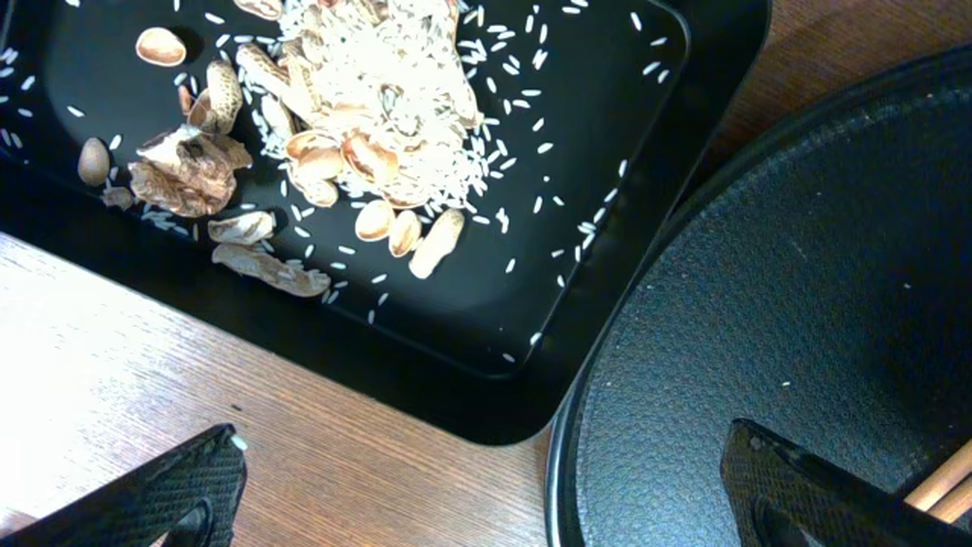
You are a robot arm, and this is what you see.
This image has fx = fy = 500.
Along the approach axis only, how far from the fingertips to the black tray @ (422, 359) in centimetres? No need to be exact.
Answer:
11 centimetres
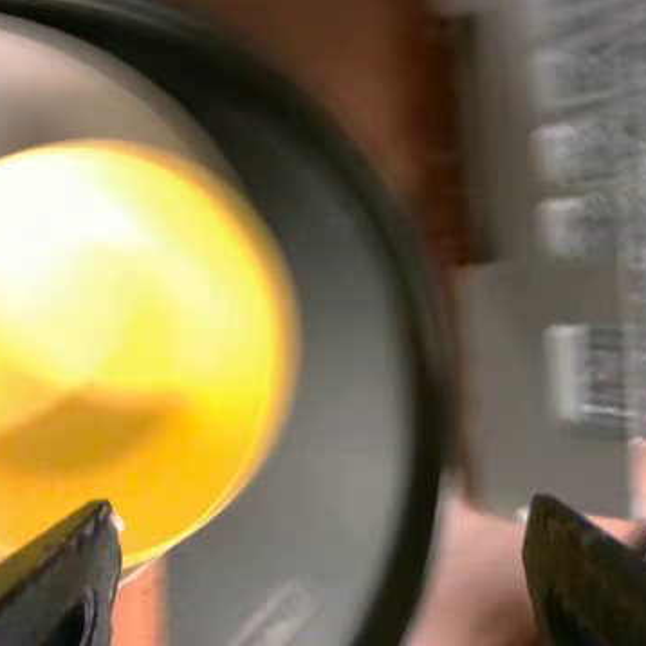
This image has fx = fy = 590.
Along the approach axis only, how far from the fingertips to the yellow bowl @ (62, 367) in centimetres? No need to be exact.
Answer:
10 centimetres
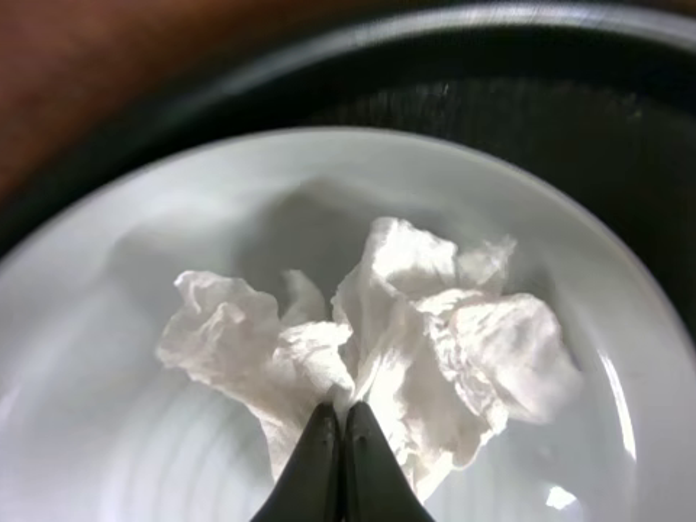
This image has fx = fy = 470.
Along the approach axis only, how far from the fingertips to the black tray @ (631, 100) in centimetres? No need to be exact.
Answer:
7 centimetres
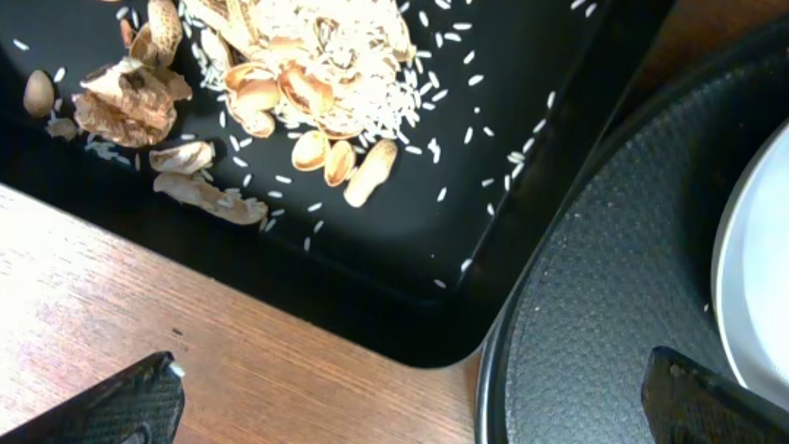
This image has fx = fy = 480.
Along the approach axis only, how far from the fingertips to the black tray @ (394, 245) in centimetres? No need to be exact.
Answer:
11 centimetres
